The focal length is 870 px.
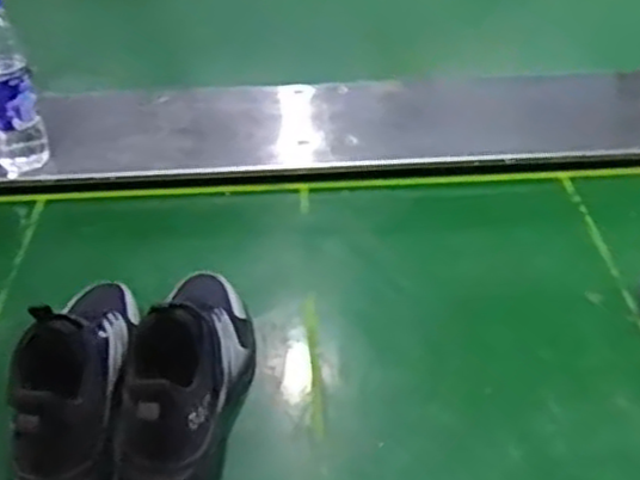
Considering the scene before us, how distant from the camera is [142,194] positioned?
43.65 inches

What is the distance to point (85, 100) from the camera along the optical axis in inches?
47.06

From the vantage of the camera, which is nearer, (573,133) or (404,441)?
(404,441)

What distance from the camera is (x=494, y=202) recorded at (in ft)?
3.51

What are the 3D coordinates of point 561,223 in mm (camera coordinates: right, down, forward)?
(289, -19, 1046)

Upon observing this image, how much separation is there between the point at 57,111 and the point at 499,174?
0.59 metres

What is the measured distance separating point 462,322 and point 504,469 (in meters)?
0.19

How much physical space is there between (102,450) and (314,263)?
35.8 cm

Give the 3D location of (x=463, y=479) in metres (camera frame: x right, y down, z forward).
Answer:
(0.118, 0.197, 0.721)

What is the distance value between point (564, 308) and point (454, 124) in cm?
47.4

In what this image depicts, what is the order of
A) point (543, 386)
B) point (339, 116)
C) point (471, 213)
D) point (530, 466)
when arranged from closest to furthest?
1. point (530, 466)
2. point (543, 386)
3. point (471, 213)
4. point (339, 116)

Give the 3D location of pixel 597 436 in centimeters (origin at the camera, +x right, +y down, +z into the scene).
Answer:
(24.4, 17.2, 77.3)

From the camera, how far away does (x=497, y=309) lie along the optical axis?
915mm

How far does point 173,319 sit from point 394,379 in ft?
0.79

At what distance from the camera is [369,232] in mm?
1012

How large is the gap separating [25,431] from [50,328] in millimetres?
95

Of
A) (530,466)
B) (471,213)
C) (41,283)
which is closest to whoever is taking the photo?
(530,466)

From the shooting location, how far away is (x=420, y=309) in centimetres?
90.5

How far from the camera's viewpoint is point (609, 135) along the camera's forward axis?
1.36m

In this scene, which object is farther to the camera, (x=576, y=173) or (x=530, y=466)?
(x=576, y=173)

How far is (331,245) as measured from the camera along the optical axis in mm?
991

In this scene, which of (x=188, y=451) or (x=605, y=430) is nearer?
(x=188, y=451)

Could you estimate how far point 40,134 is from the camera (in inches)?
42.04
